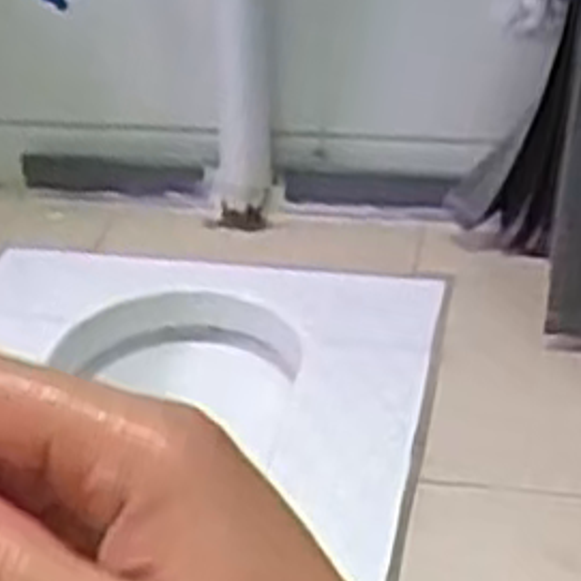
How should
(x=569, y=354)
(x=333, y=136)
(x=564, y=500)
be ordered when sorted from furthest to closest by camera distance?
1. (x=333, y=136)
2. (x=569, y=354)
3. (x=564, y=500)

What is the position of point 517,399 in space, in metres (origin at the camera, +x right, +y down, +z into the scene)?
(0.174, 0.085, 1.042)

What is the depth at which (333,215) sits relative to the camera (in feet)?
4.313

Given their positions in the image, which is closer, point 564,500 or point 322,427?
point 564,500

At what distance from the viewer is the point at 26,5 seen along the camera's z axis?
116.2cm

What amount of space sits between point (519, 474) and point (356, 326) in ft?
0.779

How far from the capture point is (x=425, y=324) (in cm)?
115.0

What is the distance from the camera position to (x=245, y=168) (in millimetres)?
1313

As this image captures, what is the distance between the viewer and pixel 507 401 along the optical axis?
103.8cm

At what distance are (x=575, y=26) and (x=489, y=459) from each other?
370 millimetres

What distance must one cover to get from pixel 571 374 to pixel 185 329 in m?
0.350

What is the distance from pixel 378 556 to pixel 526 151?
18.49 inches

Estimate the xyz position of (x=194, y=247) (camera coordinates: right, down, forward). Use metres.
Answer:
(-0.098, -0.043, 1.352)

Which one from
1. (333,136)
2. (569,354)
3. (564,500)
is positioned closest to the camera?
(564,500)

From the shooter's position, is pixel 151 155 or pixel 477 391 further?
pixel 151 155

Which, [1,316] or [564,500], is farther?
[1,316]

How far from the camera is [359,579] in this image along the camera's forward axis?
91.4 cm

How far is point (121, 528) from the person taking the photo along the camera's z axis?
25.6 centimetres

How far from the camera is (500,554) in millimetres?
907

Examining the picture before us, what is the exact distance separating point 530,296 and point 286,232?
259mm

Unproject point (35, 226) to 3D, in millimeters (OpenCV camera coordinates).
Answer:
(-261, -67, 1356)

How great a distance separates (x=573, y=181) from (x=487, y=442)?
20.6cm

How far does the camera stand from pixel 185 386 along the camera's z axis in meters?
1.267
